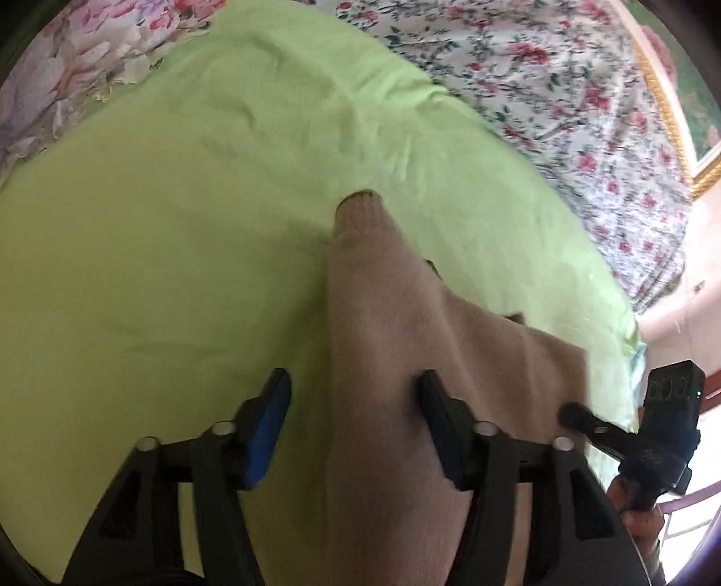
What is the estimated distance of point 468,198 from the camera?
27.4 centimetres

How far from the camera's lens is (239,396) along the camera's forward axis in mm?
122

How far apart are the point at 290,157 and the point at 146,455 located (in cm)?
20.5

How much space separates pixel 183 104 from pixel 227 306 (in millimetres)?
182

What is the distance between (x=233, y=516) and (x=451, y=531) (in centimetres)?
9.8

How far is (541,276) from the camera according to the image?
0.320 meters

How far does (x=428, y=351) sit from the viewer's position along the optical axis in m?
0.131

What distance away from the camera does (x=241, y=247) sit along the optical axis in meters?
0.148

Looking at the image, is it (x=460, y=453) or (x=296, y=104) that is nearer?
(x=460, y=453)

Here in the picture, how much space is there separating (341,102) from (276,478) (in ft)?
0.949

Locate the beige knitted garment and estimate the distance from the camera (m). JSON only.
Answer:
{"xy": [388, 343], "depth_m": 0.123}

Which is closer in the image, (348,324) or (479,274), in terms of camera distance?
(348,324)

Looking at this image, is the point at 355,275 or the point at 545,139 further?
the point at 545,139

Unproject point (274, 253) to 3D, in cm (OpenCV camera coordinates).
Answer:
(-4.8, -2.9, 15.7)

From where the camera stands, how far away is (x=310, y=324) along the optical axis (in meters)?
0.153

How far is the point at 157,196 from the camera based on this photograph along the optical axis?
0.431ft

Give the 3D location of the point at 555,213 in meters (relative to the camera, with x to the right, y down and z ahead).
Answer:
(0.300, -0.133, 0.323)

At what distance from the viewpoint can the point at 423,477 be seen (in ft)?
0.311
